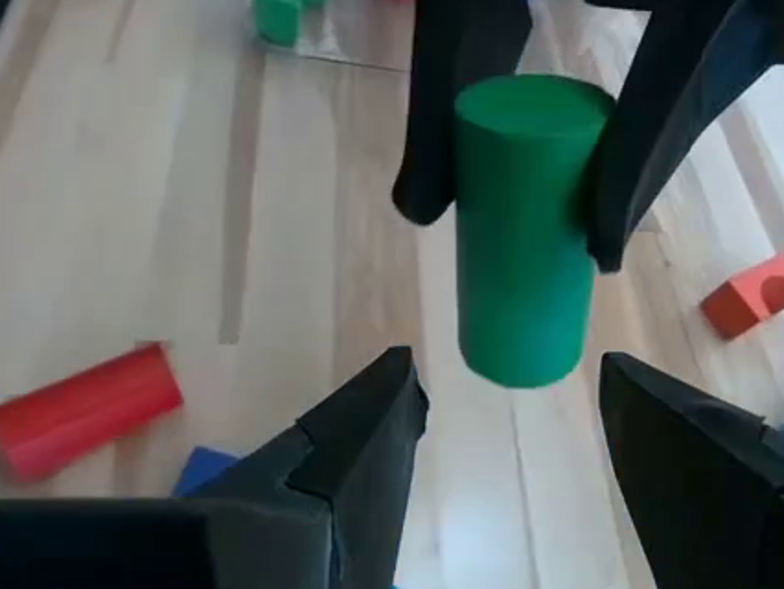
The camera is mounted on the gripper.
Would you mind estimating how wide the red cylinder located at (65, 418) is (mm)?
27
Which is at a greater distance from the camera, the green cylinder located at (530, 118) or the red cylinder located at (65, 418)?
red cylinder
